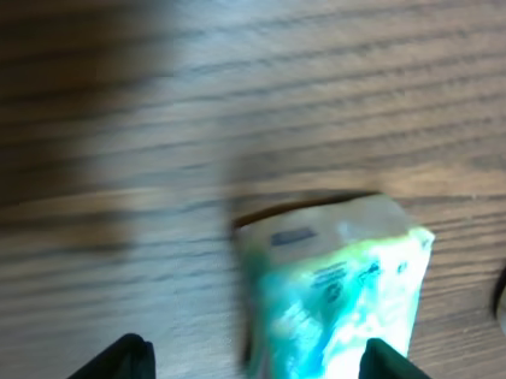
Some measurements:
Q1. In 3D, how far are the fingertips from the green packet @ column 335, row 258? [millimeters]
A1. 33 millimeters.

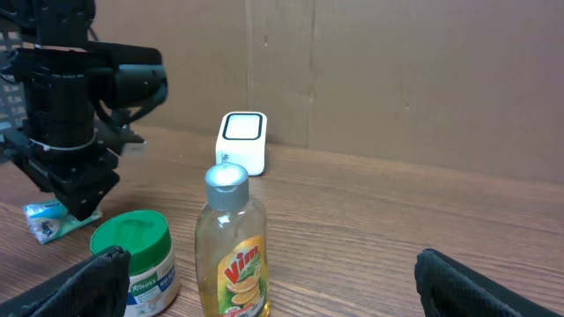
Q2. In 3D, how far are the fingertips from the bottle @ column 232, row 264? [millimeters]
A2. 138 millimeters.

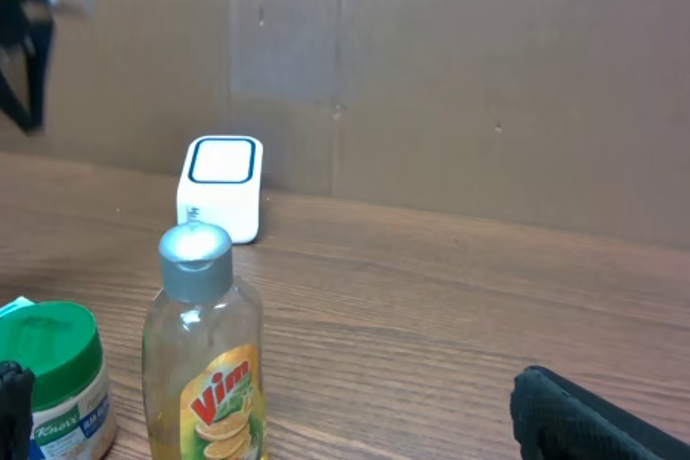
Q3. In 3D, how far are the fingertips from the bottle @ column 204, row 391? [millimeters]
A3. 137 millimeters.

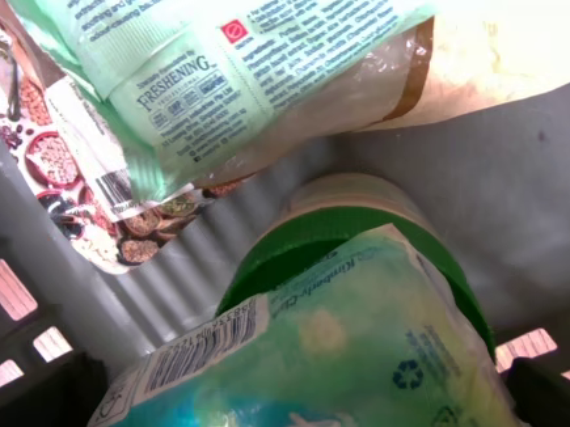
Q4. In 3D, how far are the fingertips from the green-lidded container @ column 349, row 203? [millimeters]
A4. 47 millimeters.

